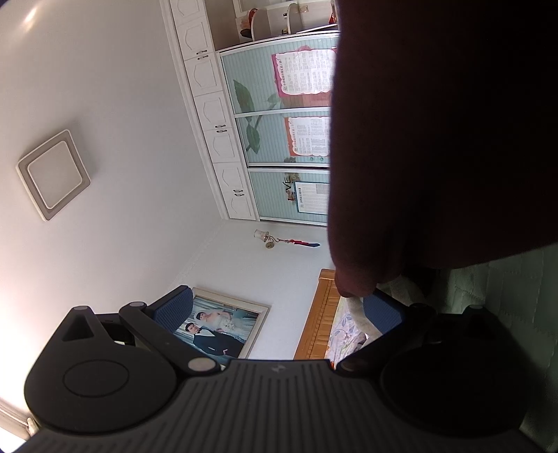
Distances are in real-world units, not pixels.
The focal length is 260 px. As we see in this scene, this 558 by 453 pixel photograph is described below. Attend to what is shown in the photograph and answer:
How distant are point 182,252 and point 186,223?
0.33 m

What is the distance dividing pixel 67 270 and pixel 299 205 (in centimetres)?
246.0

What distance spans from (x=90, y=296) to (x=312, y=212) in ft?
8.08

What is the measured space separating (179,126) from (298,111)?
1259 mm

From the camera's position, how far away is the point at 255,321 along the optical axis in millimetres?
2239

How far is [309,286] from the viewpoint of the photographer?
243.9 cm

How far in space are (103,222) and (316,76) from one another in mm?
2233

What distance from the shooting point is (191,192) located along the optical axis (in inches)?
112.41

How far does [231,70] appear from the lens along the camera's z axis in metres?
2.24

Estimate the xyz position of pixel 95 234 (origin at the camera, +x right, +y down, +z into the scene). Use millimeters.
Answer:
(-1502, 55, 1755)

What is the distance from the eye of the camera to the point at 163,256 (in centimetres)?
253.6

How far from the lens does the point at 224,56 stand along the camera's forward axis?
214.7cm

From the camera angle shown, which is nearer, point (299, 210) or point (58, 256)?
point (58, 256)

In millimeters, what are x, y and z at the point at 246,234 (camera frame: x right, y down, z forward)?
(-392, 77, 3159)

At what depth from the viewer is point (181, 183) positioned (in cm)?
268.1

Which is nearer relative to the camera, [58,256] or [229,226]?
[58,256]

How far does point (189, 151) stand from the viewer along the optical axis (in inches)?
106.99

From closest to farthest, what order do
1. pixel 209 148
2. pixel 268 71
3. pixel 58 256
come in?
pixel 58 256 < pixel 268 71 < pixel 209 148

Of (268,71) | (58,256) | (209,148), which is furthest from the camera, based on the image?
(209,148)

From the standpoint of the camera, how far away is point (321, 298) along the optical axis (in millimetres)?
2125

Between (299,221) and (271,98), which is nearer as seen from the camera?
(271,98)

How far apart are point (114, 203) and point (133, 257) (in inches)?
21.48

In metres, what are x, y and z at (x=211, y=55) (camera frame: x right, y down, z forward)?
(-0.683, -1.736, 2.153)
